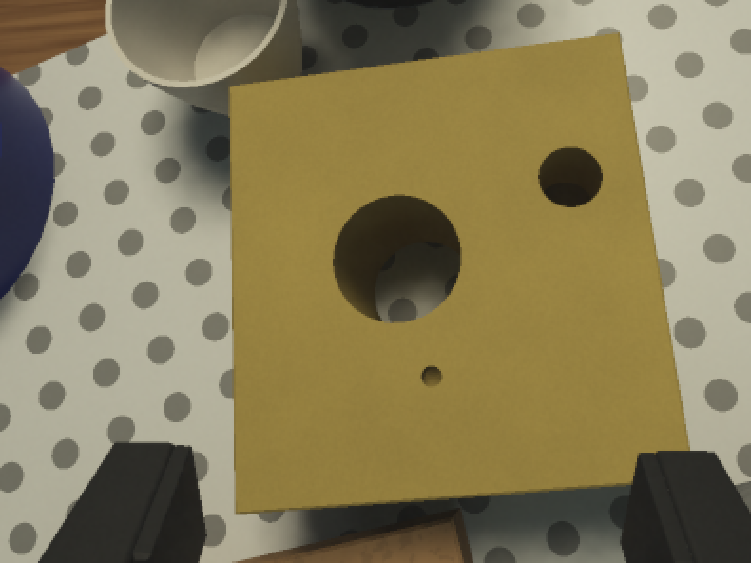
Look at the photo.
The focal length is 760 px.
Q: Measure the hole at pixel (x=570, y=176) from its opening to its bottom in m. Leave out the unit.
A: 0.025
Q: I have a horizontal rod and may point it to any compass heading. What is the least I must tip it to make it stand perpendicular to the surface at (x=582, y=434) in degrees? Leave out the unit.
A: 90
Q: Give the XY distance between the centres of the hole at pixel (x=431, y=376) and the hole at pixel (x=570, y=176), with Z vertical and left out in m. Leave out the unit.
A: 0.050
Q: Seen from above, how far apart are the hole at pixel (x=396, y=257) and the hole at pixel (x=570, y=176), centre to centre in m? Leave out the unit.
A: 0.040
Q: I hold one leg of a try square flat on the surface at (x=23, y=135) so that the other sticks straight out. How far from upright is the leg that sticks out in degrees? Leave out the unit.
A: 90
